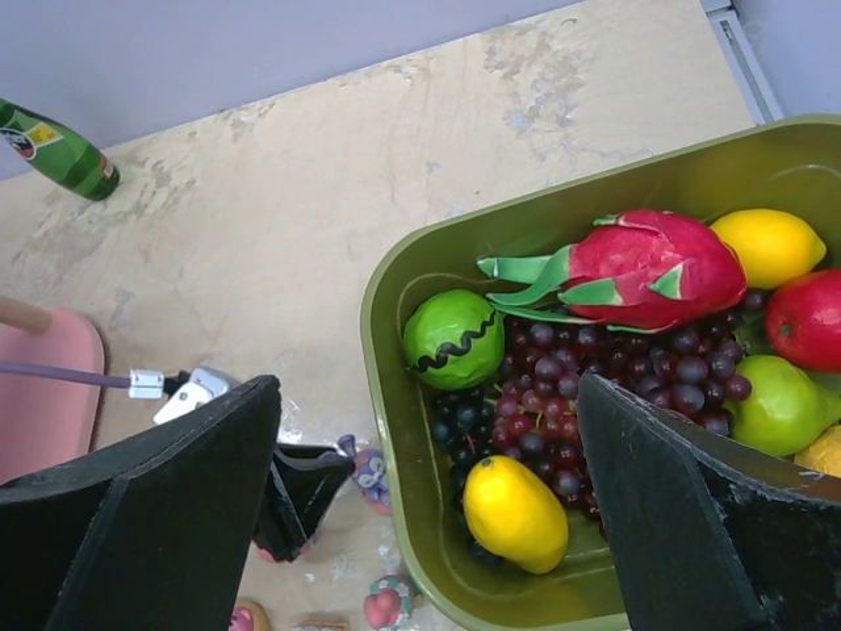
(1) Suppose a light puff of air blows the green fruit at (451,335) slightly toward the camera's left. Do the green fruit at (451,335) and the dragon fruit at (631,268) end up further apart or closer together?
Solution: further apart
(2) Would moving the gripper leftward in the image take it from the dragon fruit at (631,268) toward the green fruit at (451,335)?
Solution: yes
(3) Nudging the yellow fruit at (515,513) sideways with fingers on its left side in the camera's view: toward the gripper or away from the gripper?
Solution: away from the gripper
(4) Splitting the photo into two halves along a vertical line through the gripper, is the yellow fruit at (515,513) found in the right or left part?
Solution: right
